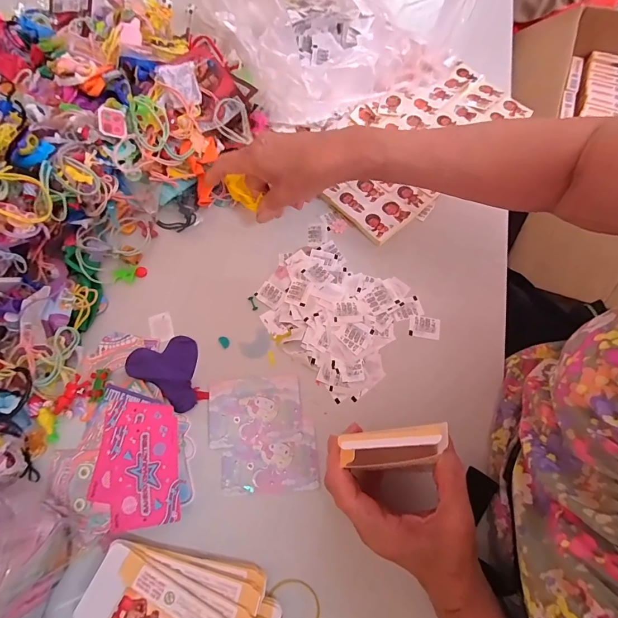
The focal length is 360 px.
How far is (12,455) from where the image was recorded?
324 millimetres

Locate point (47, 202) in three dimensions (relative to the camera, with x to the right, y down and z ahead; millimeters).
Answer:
(-265, -108, 365)

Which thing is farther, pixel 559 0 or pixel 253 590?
pixel 559 0

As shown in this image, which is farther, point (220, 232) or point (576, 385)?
point (220, 232)

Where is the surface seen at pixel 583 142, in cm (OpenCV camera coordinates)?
(21.2, -12.9, 27.9)

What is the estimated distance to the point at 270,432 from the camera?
342 millimetres

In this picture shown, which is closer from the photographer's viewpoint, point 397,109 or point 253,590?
point 253,590

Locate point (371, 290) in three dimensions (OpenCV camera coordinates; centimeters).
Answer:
(6.9, -2.0, 39.4)

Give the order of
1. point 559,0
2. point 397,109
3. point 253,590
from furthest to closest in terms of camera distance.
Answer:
point 559,0 → point 397,109 → point 253,590

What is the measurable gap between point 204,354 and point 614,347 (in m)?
0.34

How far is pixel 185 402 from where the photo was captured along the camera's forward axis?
0.35 meters

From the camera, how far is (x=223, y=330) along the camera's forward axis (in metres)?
0.38

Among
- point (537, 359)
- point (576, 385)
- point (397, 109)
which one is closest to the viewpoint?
point (576, 385)

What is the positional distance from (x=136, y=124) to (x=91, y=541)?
0.42 metres

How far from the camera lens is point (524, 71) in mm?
654

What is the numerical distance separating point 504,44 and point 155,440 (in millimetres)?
1000

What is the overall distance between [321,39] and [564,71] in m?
0.46

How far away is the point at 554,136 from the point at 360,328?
22.9 cm

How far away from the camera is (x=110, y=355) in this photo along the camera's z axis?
14.52 inches

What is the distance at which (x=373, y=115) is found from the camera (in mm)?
472

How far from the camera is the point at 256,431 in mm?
342

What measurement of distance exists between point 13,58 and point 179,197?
0.32 metres

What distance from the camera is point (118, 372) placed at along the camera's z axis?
0.36 m
